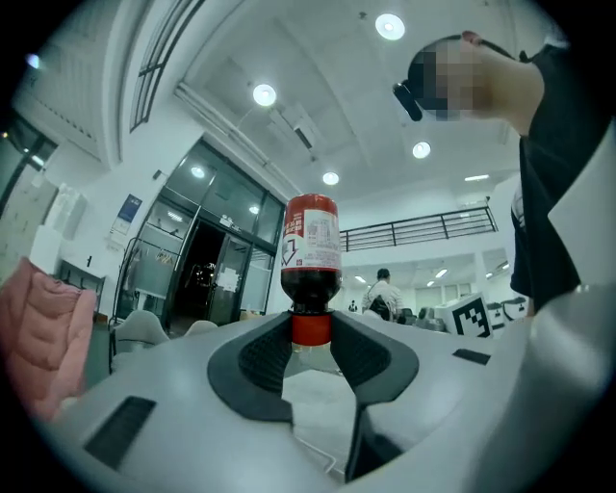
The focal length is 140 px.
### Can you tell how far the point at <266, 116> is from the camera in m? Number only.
3.45

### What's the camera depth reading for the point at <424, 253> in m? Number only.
3.55

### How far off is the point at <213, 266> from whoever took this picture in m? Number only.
3.13

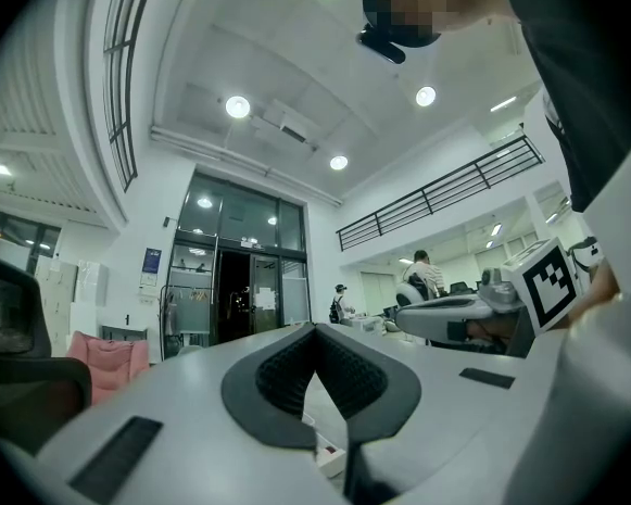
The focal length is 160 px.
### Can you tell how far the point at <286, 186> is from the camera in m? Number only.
5.07

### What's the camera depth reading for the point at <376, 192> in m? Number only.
5.26

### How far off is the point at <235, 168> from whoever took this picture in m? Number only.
4.02

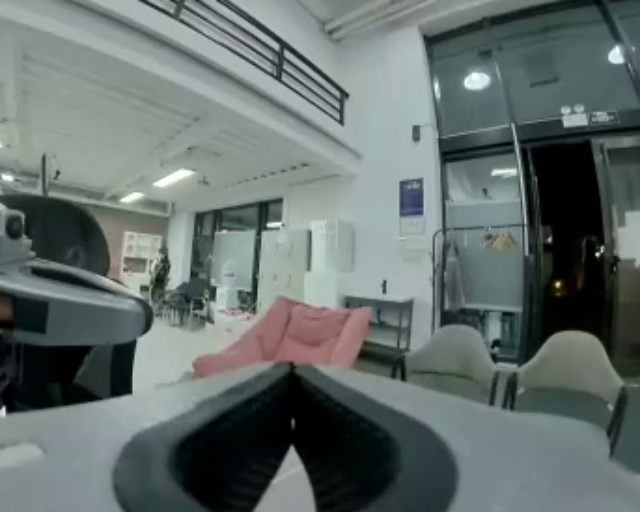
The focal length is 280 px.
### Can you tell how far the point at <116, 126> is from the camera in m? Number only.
2.74

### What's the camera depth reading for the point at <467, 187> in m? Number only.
3.29

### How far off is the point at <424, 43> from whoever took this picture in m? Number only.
3.43

